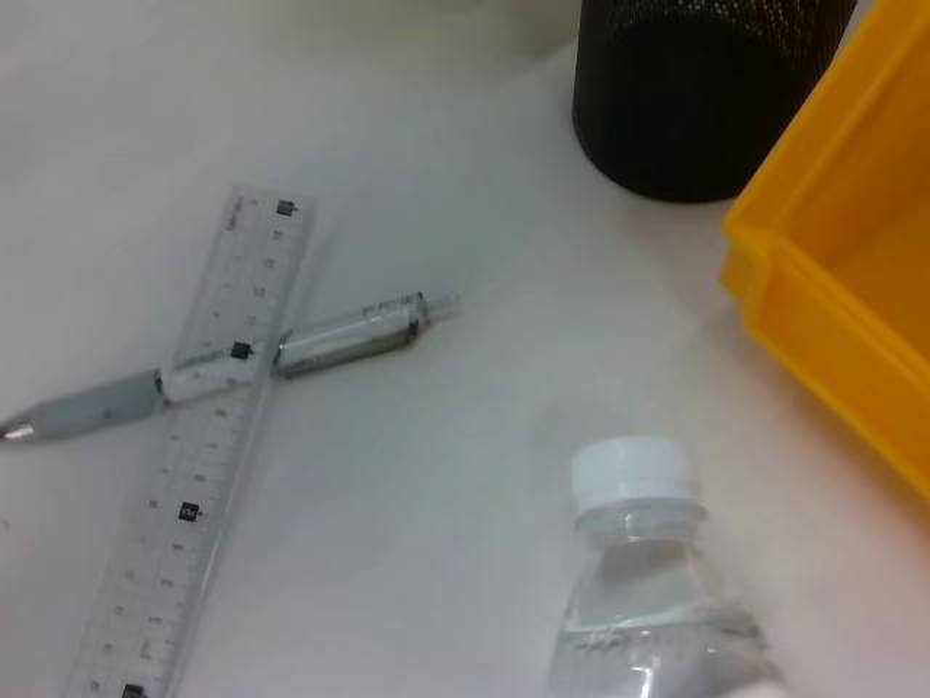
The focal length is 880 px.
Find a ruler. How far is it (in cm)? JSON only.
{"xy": [137, 639], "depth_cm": 24.7}
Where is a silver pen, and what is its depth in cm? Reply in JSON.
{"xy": [382, 327], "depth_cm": 27.6}
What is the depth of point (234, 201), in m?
0.29
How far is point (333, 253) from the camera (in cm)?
29.9
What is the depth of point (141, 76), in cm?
33.7
